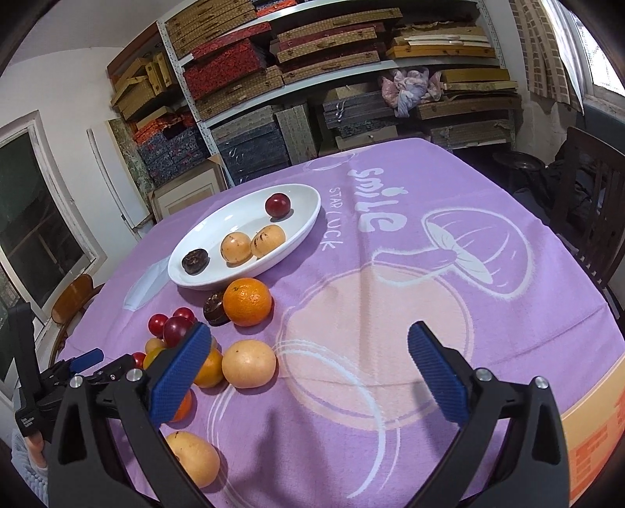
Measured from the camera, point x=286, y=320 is 207 mm away.
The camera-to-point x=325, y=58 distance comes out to 940 mm.
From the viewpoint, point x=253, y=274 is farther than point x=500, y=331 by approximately 125 mm.
